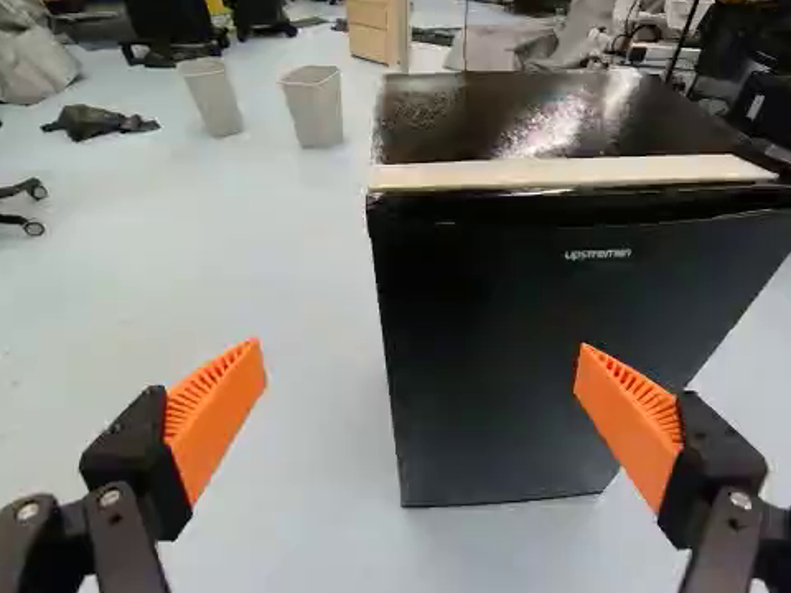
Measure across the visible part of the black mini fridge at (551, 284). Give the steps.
Actual size ≈ 45.9 cm
Endpoints: (378, 292), (770, 276)
Size in the image = √((770 - 378)² + (292 - 276)²) = 392 px
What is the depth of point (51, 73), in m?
3.162
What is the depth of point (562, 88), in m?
0.621
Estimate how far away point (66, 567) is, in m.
0.098
